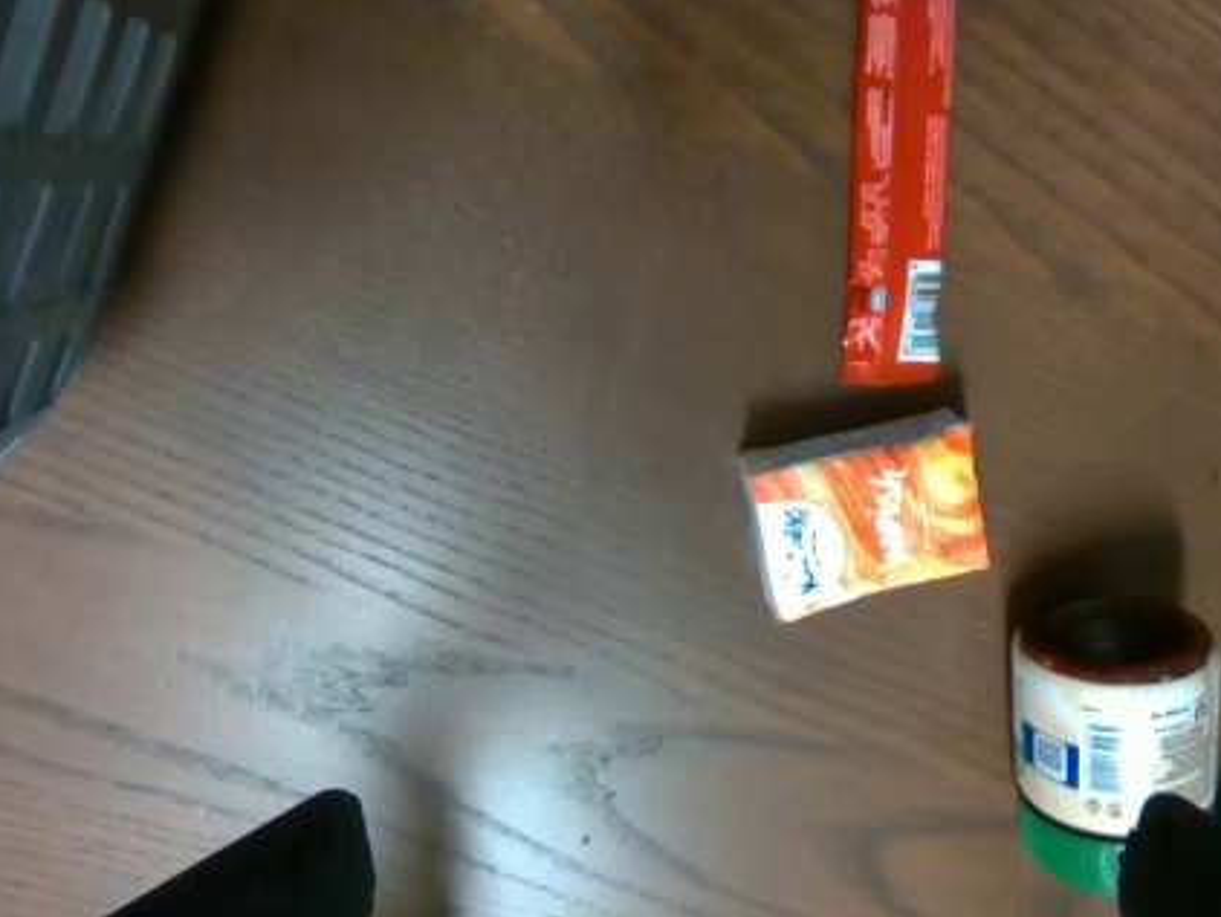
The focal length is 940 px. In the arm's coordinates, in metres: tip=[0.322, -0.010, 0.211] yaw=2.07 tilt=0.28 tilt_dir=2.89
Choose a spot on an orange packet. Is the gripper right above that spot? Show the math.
Orange packet: at (863, 498)
Spot straight below the gripper: (605, 450)
Gap right in the image ≈ 0.077 m
Gap up in the image ≈ -0.010 m
Image right, in the arm's axes = (cos(yaw), sin(yaw)) = (cos(2.07), sin(2.07)) = (-0.479, 0.878)
Image up, in the arm's axes = (-sin(yaw), cos(yaw)) = (-0.878, -0.479)
Move = gap right × image right + gap up × image up = 0.077 × (-0.479, 0.878) + (-0.010) × (-0.878, -0.479) = (-0.028, 0.072) m
Target = tip + move = (0.322, -0.010) + (-0.028, 0.072) = (0.294, 0.062) m
Distance to move = √((-0.028)² + 0.072²) = 0.077 m
Lined up (within 0.02 m)? 0.077 ≥ 0.02, so no
